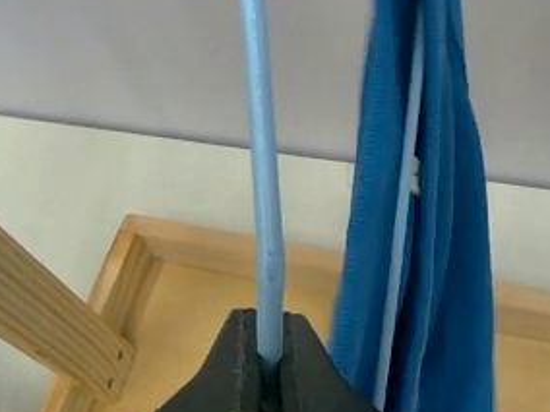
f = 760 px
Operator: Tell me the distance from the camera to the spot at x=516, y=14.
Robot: Estimated at 46.9 centimetres.
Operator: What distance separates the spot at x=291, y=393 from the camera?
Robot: The camera is 10.1 centimetres from the spot at x=291, y=393.
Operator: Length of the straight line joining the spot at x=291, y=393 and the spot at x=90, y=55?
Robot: My estimate is 57.1 centimetres.
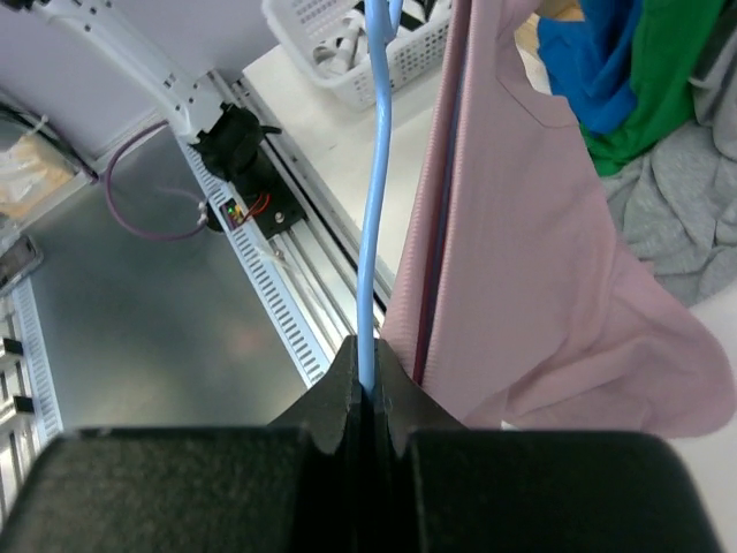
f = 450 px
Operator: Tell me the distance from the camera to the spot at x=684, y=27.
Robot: Estimated at 36.8 centimetres.
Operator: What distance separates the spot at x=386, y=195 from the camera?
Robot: The camera is 63.3 centimetres from the spot at x=386, y=195.
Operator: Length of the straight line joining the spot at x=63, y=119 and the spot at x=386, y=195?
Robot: My estimate is 59.0 centimetres.
